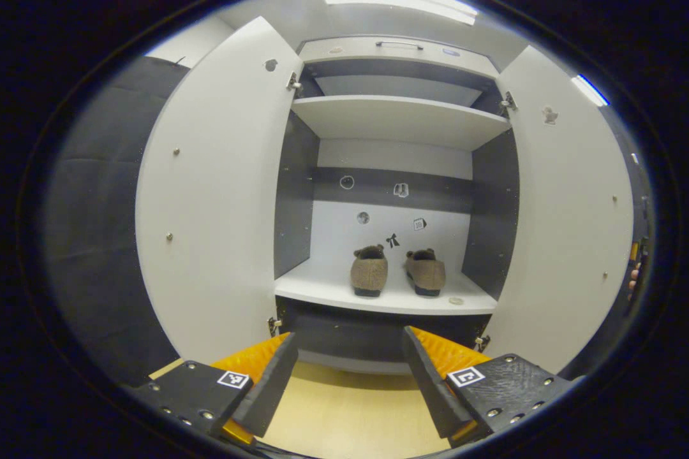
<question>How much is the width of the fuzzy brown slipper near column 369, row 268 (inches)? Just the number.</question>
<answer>3</answer>
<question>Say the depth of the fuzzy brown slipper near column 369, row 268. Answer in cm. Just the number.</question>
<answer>42</answer>
